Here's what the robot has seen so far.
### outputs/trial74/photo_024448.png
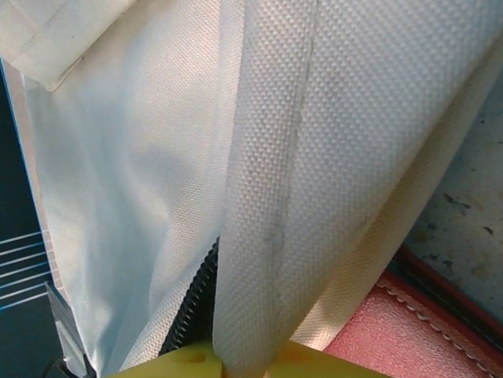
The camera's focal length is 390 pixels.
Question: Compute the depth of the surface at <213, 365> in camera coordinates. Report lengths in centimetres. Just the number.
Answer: 7.2

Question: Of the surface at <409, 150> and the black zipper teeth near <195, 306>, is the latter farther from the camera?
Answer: Yes

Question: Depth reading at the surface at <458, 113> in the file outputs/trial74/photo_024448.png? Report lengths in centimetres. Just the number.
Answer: 7.0

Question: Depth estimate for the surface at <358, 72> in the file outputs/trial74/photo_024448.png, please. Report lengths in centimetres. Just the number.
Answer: 6.2

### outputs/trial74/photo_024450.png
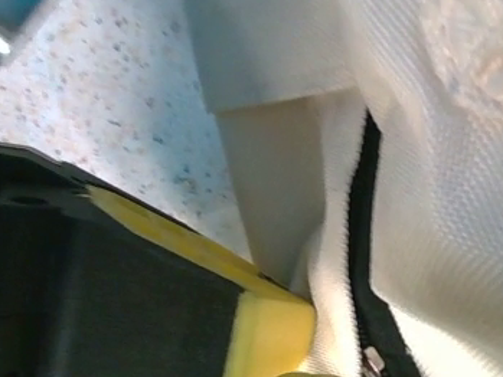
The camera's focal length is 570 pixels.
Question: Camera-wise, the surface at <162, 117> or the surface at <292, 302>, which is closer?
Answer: surface at <292, 302>

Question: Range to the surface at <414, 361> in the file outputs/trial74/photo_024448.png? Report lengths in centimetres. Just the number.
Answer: 9.6

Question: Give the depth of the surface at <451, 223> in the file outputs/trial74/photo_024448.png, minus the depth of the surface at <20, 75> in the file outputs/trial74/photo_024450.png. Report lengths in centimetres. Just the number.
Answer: -15.3

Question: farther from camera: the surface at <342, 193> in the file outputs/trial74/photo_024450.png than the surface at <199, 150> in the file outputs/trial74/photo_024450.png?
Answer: No

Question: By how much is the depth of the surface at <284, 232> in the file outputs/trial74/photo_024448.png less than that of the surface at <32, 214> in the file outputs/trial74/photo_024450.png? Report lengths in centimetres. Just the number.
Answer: 3.3

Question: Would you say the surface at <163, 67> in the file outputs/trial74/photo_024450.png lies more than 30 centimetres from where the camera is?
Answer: No

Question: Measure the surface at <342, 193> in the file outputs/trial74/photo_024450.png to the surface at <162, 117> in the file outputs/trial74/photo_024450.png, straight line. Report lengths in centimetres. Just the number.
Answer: 8.0

